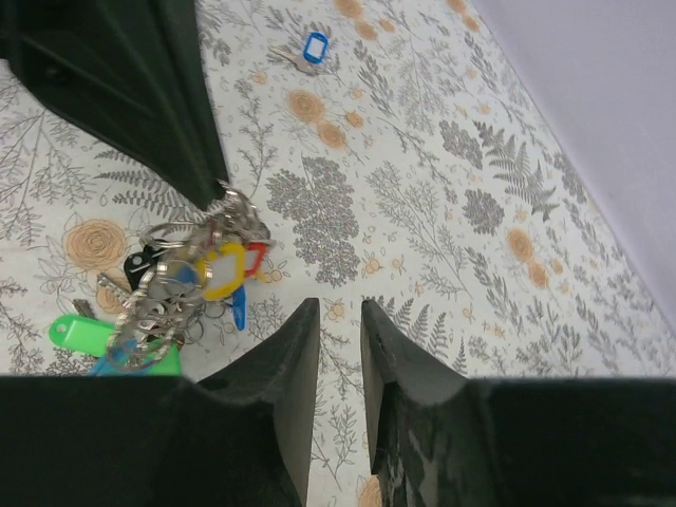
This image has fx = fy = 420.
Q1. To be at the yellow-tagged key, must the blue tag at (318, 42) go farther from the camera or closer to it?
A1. closer

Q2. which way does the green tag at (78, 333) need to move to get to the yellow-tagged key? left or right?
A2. right

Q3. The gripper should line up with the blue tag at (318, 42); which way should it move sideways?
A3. left

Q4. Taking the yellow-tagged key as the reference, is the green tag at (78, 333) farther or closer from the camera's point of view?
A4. farther

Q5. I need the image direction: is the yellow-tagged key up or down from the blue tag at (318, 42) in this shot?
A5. down

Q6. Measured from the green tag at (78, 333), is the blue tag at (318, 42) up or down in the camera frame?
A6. up

